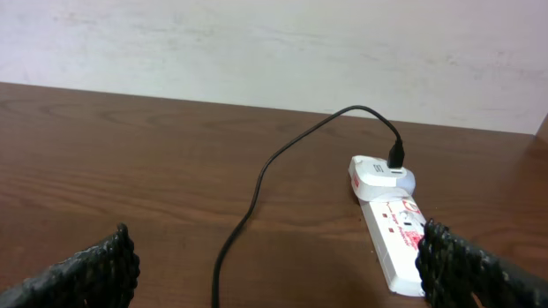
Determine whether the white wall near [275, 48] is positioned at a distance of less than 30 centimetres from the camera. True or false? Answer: False.
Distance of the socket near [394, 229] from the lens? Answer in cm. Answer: 31 centimetres, roughly.
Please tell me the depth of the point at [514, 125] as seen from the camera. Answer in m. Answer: Maybe 0.62 metres.
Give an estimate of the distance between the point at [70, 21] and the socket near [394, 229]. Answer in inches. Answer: About 26 inches.
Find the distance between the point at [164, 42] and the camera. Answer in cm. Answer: It's 55 centimetres away.
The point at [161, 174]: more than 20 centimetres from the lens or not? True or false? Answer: True.
